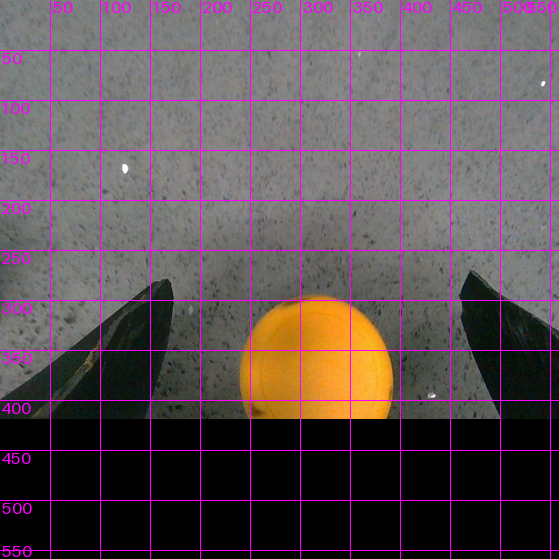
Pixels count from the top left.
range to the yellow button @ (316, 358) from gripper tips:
2.5 centimetres.
